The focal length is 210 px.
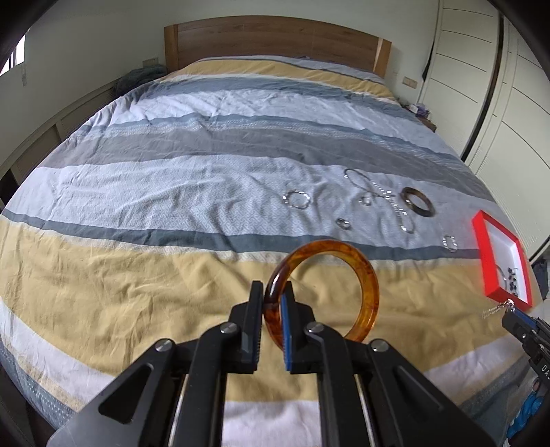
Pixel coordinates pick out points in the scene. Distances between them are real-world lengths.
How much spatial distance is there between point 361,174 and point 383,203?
0.08 metres

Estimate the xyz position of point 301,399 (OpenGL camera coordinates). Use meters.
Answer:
(0.027, -0.154, -0.147)

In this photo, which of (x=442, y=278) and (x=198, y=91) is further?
(x=198, y=91)

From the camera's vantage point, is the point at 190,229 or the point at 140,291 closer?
the point at 140,291

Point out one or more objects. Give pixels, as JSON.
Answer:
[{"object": "amber bangle", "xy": [370, 275]}]

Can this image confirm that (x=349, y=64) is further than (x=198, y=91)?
Yes

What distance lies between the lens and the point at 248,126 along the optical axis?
1.541 ft

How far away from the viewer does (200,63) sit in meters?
1.01

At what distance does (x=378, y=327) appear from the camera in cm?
19.1

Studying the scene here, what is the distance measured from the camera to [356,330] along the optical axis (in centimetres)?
11.6

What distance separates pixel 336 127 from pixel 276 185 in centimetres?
35.1

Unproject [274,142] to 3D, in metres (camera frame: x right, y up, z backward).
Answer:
(0.006, 0.189, -0.419)

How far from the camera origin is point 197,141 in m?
0.41

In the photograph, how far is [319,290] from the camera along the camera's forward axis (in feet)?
0.72

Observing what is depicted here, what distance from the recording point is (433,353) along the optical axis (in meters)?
0.17

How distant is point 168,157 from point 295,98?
22.62 inches

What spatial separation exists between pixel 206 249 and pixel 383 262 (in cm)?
22.6

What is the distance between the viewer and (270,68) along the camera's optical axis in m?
1.01
